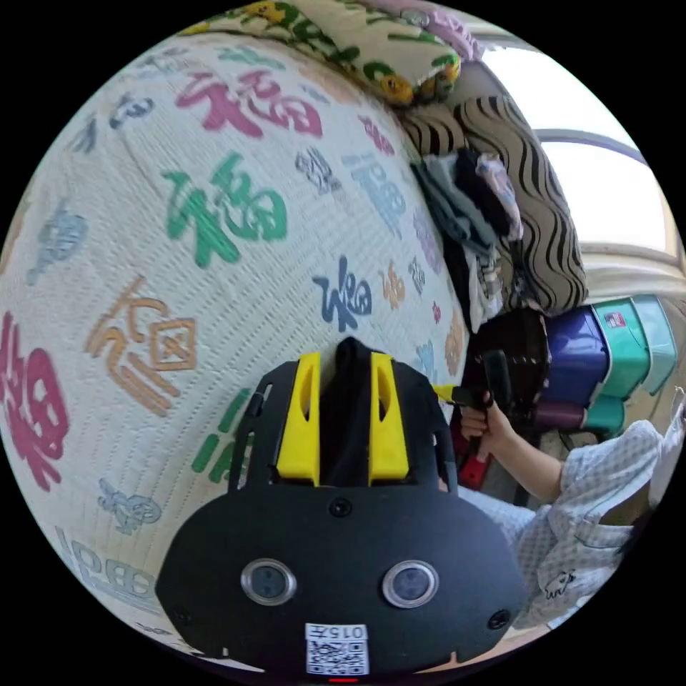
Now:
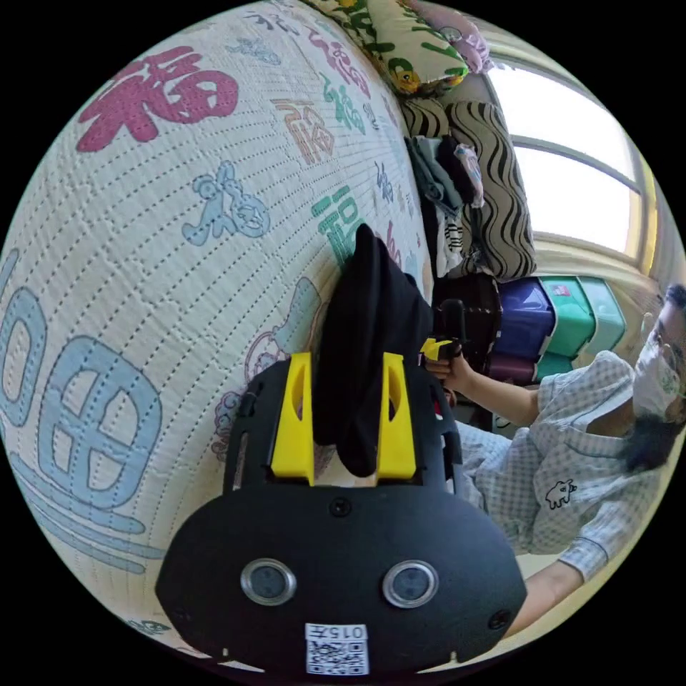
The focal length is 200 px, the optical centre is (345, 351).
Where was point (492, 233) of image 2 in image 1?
[536, 260]
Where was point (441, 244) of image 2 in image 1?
[474, 292]
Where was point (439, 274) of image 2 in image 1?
[475, 328]
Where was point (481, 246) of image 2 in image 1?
[524, 275]
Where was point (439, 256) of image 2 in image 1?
[472, 306]
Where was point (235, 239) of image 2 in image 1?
[149, 525]
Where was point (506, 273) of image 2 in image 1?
[555, 305]
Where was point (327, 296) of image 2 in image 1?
hidden
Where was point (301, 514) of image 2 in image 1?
on the gripper
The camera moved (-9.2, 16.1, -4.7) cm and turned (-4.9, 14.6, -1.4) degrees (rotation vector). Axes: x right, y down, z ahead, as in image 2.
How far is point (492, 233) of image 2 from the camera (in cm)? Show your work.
In image 1: (536, 260)
Lens distortion: too large to triangulate
Depth by eye ≈ 63.8 cm
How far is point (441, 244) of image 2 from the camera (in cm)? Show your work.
In image 1: (474, 292)
Lens distortion: too large to triangulate
Depth by eye ≈ 56.1 cm
